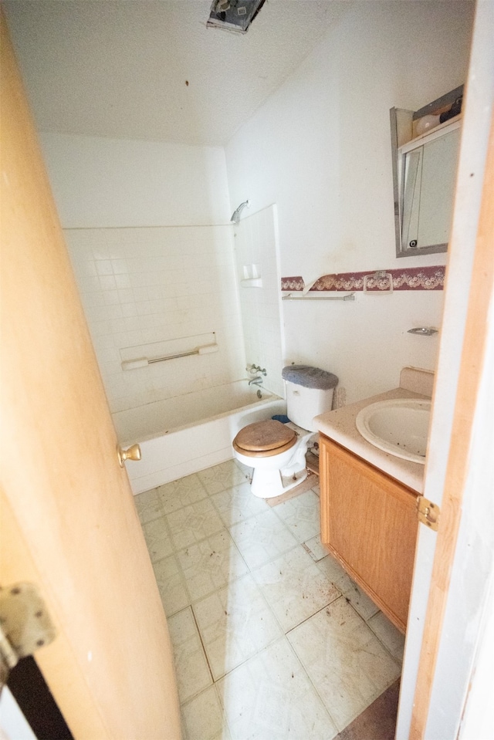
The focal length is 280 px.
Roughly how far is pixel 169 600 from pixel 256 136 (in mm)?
2677

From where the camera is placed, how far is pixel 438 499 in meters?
0.47

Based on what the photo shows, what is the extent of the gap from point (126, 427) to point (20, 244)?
2302 mm

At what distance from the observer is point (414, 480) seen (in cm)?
76

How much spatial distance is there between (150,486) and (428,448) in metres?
1.90

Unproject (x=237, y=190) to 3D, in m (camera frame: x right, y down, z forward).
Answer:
(-0.08, -1.43, 2.27)

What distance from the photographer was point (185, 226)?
234 cm

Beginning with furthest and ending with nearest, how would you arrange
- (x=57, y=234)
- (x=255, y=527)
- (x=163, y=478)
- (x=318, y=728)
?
(x=163, y=478), (x=255, y=527), (x=318, y=728), (x=57, y=234)

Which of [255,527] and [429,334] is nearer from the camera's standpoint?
[429,334]

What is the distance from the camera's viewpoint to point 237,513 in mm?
1691

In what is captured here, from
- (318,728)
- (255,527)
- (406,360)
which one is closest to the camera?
(318,728)

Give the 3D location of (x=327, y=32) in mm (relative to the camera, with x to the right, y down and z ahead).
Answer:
(360, -1504, 1265)

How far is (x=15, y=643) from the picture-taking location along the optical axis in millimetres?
259

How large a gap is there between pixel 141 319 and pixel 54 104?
52.6 inches

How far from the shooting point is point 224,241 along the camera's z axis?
2.51 m

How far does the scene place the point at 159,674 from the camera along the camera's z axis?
0.69 metres

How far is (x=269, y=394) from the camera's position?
8.06 feet

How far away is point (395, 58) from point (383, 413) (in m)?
1.32

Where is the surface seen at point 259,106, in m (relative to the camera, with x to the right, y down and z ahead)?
(0.08, -1.64, 1.76)

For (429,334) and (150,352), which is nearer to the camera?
(429,334)

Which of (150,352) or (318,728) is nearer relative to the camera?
(318,728)

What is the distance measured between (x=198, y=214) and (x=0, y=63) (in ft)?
7.07

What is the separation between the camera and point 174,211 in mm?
2281
